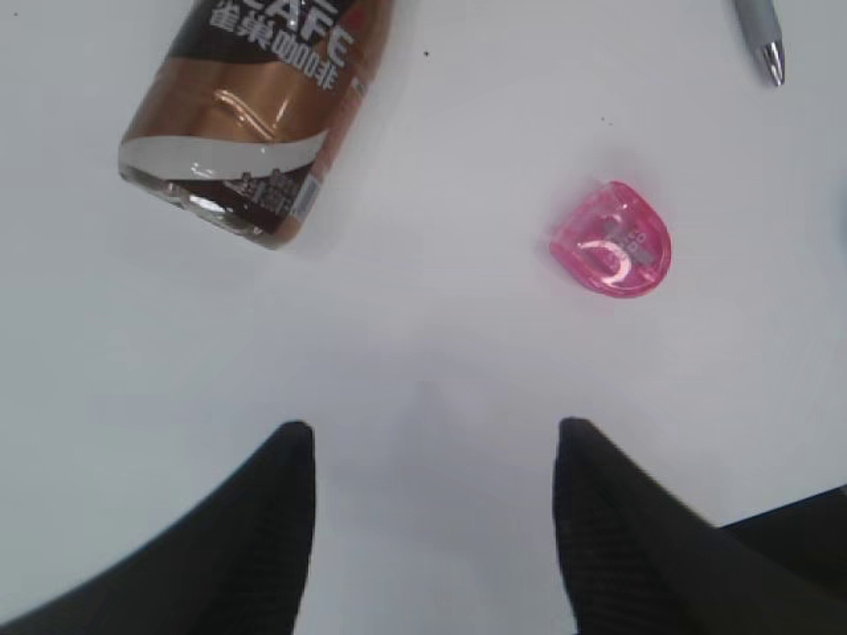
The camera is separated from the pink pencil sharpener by 242 millimetres.
